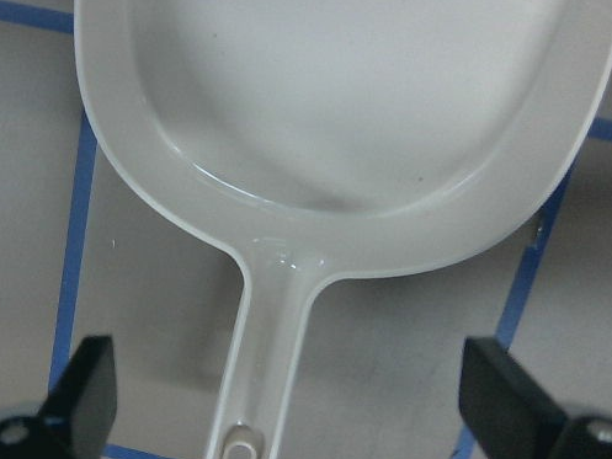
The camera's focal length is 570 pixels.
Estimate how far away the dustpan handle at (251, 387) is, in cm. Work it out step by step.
Physical span ≈ 3.1 cm
Endpoints: (221, 381), (290, 396)
Span in pixels = √((290 − 221)² + (396 − 381)²) = 71 px
Distance = focal length × physical span ÷ span in pixels = 570 × 3.1 ÷ 71 = 24.9 cm
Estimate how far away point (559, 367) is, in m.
0.301
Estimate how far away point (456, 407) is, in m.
0.308
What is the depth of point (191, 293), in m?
0.308
